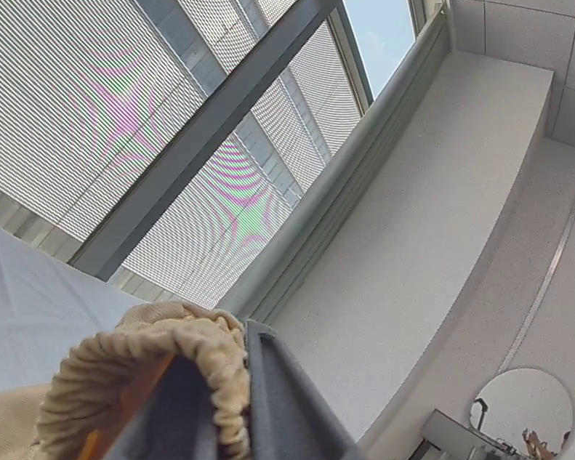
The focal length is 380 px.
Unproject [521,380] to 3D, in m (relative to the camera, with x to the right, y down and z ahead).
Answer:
(1.470, 0.998, 2.220)

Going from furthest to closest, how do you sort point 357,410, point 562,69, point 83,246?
point 562,69 → point 357,410 → point 83,246

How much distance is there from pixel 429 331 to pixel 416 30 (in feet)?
6.563

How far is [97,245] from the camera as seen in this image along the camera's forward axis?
131.5 centimetres

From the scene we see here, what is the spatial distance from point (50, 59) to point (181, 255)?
3.213ft

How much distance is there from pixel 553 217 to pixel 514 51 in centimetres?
123.5

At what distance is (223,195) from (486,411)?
209.2 centimetres

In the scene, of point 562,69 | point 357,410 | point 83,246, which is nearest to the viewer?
point 83,246

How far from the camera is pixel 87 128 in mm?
1105

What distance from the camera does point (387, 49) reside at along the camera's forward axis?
2.239m

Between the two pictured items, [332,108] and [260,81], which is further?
[332,108]

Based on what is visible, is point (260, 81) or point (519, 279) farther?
point (519, 279)

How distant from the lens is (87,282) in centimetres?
113.9

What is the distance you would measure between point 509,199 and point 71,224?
231.2 cm

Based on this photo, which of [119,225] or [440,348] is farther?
[440,348]

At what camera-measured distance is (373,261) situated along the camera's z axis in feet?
7.140

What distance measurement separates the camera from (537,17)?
1915 millimetres

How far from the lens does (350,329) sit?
205.2cm

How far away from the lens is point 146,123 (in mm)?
1274

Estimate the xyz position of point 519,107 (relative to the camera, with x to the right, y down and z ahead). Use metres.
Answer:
(1.566, -0.718, 2.241)

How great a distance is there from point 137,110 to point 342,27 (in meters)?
1.143

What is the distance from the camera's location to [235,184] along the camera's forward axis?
5.481 ft

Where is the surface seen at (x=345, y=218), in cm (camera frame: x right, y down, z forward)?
(35.0, -6.5, 230.4)
